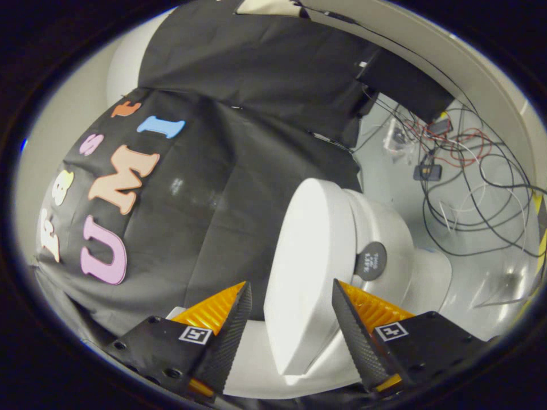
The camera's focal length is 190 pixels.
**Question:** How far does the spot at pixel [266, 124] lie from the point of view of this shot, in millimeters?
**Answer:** 905mm

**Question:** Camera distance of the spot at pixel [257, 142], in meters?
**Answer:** 0.87m

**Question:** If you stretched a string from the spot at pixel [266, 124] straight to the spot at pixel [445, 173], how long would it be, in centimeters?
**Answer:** 86cm

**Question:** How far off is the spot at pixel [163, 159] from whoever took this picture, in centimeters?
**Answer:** 71cm

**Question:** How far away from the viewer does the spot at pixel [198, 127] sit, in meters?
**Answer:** 0.81m

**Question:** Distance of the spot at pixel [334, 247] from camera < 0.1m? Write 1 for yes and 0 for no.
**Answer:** 0

